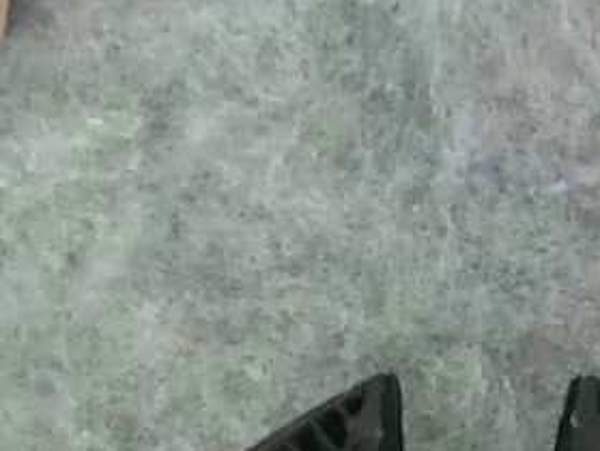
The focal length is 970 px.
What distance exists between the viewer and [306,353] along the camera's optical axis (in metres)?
0.140

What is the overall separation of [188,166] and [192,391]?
0.105ft

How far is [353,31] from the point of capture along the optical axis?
0.482ft

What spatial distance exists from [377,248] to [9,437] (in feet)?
0.183

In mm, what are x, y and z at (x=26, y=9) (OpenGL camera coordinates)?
(-38, 30, -145)

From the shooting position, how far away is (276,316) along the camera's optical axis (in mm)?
141

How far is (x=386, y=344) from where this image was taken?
0.462ft

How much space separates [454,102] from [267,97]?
0.092ft

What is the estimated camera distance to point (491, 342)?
0.465 feet

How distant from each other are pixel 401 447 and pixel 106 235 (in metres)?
0.051

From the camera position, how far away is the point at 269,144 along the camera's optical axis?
0.144 m

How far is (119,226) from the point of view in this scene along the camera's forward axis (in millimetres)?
142

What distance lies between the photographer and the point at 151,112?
0.473ft

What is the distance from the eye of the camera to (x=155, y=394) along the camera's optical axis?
0.139 metres

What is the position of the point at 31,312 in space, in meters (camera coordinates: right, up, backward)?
(-0.036, -0.012, -0.140)

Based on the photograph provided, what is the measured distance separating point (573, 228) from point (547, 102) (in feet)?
0.066

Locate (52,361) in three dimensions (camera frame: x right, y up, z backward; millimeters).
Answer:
(-33, -19, -139)

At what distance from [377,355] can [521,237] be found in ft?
0.092
